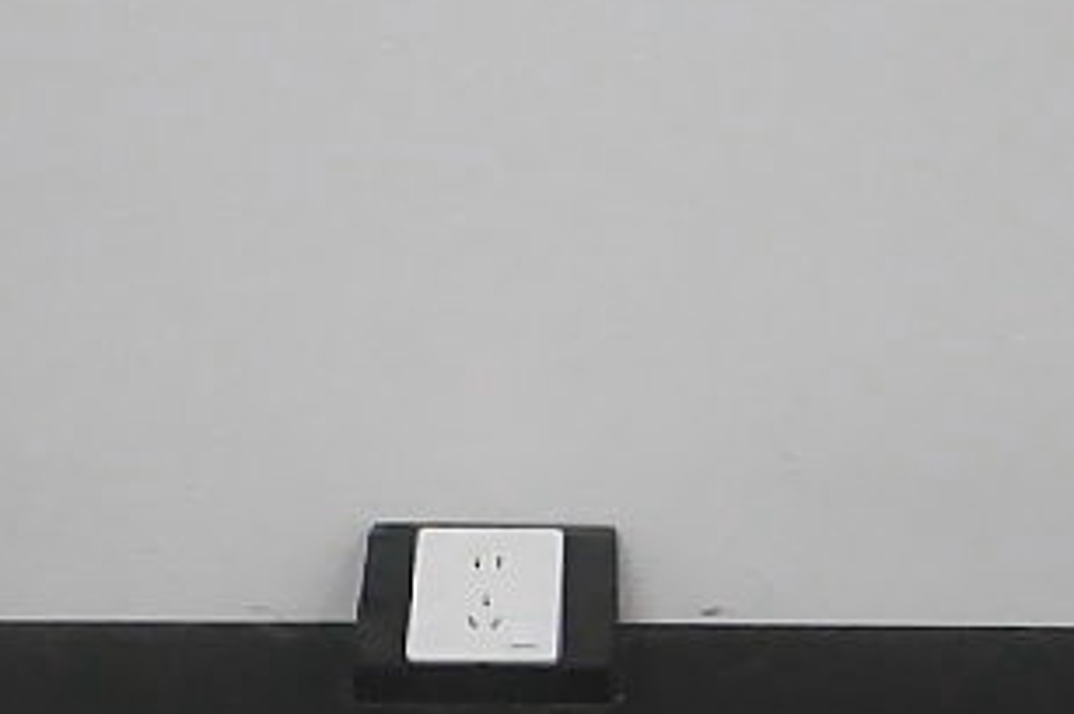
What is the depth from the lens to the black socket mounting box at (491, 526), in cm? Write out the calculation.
Opposite edges: (369, 526), (613, 526)
True size ≈ 14.5 cm
Apparent size = 613 − 369 = 244 px
Focal length ≈ 1720 px
Depth = focal length × true size / apparent size = 1720 × 14.5 / 244 = 102.2 cm
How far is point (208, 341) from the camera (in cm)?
97.1
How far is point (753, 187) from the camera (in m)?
0.937
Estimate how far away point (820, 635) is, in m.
1.044
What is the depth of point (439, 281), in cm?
96.3
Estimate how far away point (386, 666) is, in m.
0.964
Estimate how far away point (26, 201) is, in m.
0.947
